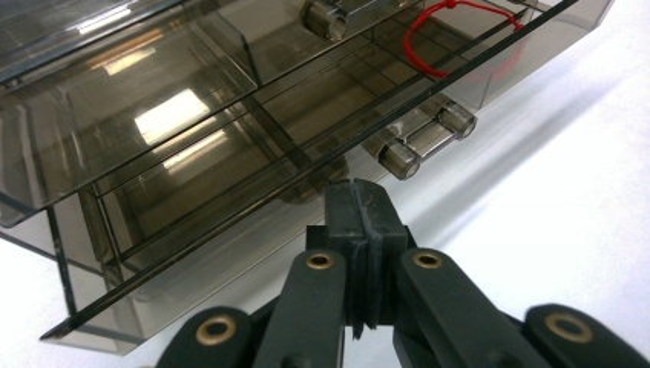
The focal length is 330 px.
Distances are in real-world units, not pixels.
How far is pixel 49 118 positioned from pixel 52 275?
119 mm

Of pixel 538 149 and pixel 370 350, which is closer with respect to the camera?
pixel 370 350

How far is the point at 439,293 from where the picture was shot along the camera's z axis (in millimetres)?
60

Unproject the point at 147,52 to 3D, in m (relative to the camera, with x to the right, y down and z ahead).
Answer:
(-0.043, -0.032, 0.080)

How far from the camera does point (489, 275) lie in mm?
135

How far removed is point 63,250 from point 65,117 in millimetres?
46

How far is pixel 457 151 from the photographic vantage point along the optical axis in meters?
0.170

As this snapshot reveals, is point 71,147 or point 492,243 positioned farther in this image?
point 492,243

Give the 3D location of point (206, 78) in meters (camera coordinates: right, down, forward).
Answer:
(-0.033, -0.030, 0.093)

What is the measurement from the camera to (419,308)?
61 millimetres

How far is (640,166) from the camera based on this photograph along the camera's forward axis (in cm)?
15.3

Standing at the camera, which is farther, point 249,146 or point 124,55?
point 249,146

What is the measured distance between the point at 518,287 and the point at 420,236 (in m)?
0.042

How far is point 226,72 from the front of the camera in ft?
0.314

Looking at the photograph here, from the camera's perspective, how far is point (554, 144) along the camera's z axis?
0.542 feet

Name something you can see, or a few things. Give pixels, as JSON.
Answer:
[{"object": "dark transparent plastic compartment box", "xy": [253, 115]}]

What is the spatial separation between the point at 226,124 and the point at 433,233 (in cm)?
12.7

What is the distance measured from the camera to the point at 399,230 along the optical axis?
7.8 centimetres
